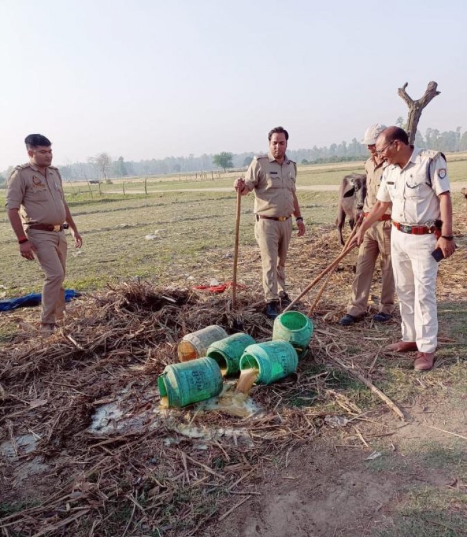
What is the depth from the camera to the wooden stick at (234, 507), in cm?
235.2
